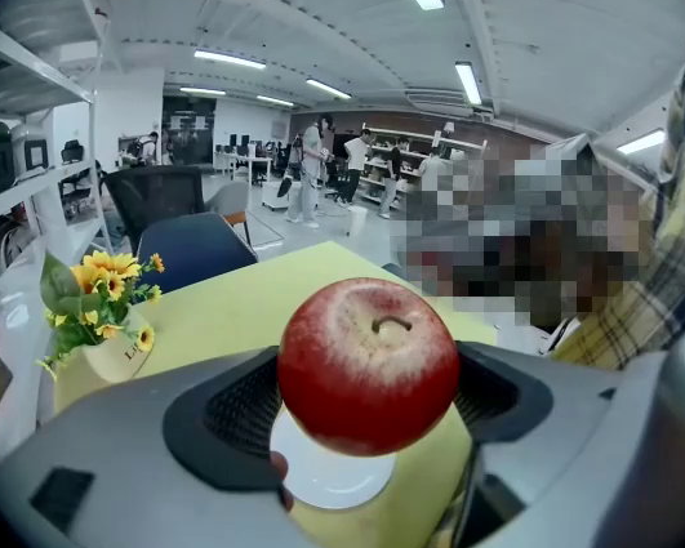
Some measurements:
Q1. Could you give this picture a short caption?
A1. Gripper holding a red apple

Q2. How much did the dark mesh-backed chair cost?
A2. Can't tell from the photo

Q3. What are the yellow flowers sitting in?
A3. The yellow flowers are in a pale vase with lettering on it.

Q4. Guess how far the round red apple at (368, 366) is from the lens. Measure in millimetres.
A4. about 52 millimetres

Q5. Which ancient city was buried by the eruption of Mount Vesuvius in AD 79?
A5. Pompeii was buried by the eruption, along with nearby towns such as Herculaneum.

